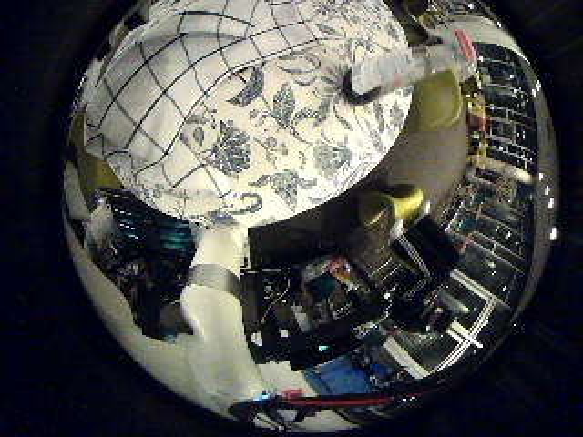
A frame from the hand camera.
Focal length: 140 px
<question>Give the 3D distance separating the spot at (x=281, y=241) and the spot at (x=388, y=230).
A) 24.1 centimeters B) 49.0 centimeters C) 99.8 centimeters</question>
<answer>C) 99.8 centimeters</answer>
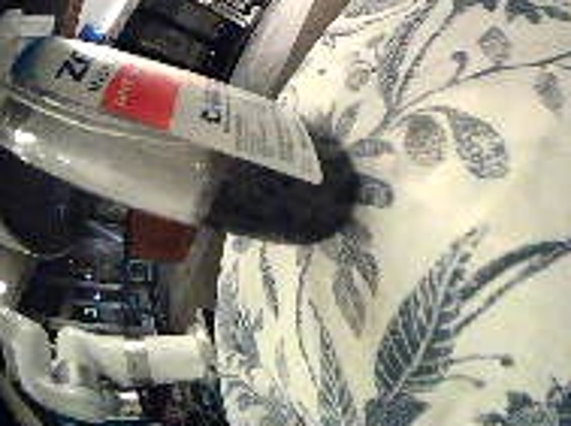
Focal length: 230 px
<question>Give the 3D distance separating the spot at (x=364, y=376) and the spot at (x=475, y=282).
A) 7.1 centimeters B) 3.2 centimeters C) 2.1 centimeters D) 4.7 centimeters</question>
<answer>A) 7.1 centimeters</answer>
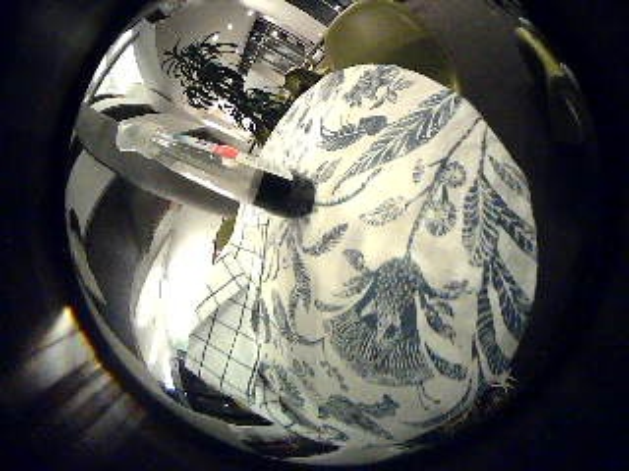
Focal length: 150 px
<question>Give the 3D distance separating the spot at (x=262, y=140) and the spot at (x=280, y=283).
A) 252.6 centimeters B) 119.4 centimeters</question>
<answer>A) 252.6 centimeters</answer>
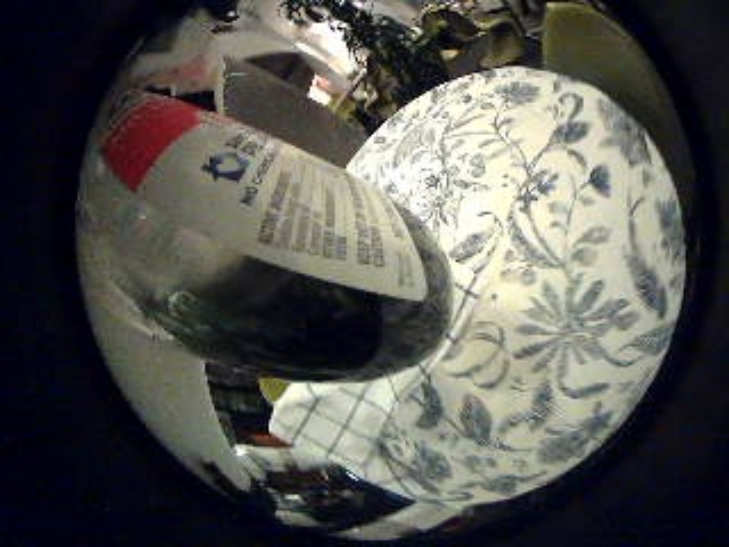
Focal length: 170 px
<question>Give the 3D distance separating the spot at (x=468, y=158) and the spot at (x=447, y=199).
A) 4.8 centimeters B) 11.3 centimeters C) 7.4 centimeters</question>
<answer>C) 7.4 centimeters</answer>
